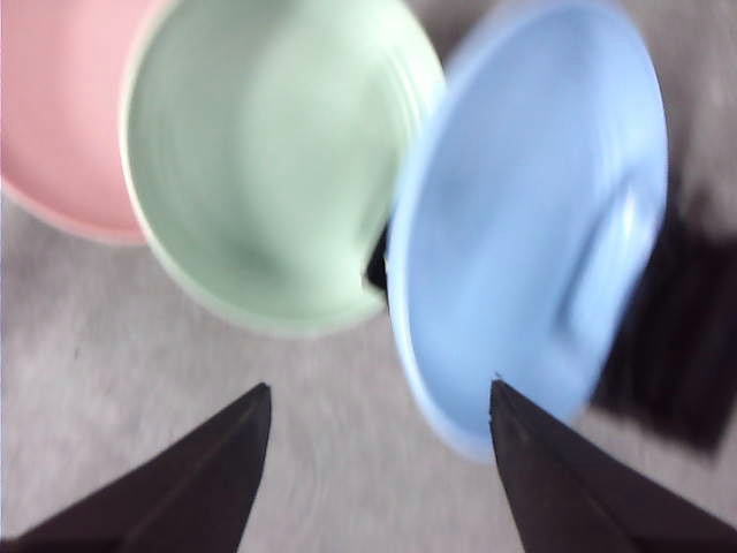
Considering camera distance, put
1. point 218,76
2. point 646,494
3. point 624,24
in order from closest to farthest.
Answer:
1. point 646,494
2. point 624,24
3. point 218,76

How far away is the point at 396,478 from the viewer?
1.076 ft

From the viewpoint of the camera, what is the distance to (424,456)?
0.327m

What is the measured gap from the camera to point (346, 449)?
0.339 metres

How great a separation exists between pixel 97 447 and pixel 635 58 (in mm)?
429

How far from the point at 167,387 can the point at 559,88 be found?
1.060 feet

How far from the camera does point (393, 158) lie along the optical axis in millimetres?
334

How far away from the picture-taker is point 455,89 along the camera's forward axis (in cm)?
19.0

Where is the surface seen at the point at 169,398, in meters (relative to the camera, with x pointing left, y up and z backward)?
(0.151, -0.090, -0.379)

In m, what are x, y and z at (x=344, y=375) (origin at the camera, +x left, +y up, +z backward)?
(0.022, -0.067, -0.349)

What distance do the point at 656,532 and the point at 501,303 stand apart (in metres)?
0.211

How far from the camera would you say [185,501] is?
81 millimetres

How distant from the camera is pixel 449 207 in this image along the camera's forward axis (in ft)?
0.763

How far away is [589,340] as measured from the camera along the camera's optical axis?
29.8 cm

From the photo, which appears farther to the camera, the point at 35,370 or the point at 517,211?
the point at 35,370

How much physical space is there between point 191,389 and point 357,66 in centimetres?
24.9

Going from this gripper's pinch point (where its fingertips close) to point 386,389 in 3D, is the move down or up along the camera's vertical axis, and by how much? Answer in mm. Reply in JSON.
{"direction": "down", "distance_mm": 46}

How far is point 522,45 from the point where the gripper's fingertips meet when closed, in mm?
166

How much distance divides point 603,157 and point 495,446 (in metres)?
0.230

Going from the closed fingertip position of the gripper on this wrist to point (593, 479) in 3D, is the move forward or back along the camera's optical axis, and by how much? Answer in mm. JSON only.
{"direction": "back", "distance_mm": 45}

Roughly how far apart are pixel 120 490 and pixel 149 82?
0.215 metres

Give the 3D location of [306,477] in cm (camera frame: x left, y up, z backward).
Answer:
(4.6, -13.3, -34.1)

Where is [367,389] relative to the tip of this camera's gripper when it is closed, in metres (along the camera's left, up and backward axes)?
(0.007, -0.047, -0.220)

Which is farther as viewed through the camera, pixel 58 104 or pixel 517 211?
pixel 58 104

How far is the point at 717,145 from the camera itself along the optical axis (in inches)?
12.71

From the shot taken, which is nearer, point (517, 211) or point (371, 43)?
point (517, 211)

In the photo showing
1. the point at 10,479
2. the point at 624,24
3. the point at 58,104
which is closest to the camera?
the point at 624,24
